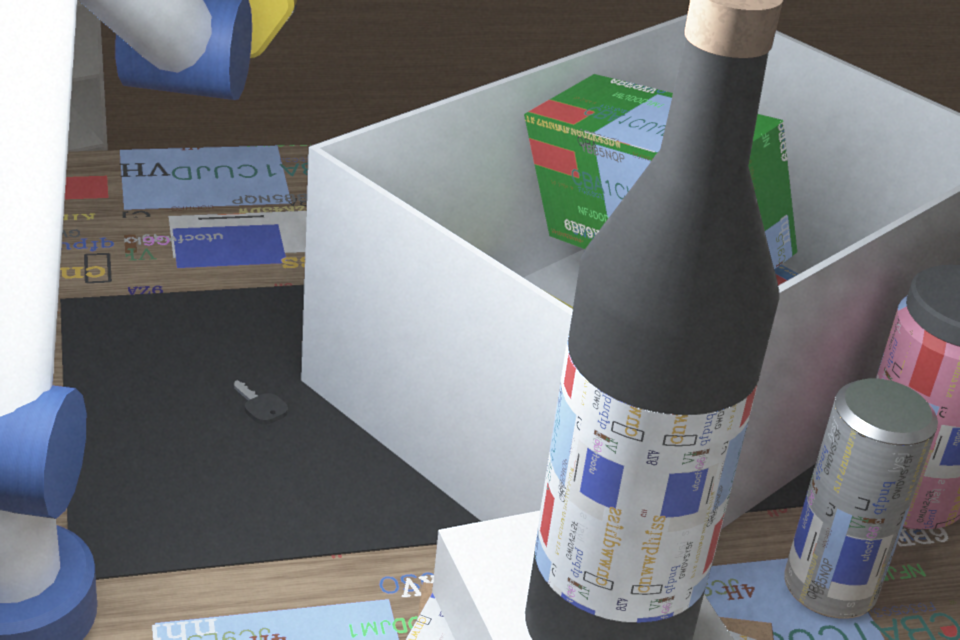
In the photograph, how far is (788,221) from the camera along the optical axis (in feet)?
3.02

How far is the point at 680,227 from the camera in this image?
1.721ft

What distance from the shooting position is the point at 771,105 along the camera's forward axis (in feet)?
3.54

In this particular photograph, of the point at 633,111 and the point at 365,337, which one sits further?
the point at 633,111

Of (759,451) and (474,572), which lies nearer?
(474,572)

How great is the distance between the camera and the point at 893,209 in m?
1.03

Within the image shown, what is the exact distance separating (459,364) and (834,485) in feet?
0.69

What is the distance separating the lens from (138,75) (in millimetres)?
872

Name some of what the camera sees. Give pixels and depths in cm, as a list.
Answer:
- bottle [662,359]: 53.9 cm

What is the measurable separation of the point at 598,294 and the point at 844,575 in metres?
0.34

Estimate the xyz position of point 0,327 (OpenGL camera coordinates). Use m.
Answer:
(-0.215, -0.003, -0.668)

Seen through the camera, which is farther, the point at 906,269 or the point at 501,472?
the point at 906,269

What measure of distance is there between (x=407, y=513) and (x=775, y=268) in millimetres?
295

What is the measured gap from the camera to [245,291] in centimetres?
103.0

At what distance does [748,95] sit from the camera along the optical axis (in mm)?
505

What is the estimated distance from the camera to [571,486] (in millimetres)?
593

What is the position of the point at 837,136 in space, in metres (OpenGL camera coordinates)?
(0.251, 0.129, -1.047)

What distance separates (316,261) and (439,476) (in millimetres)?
148
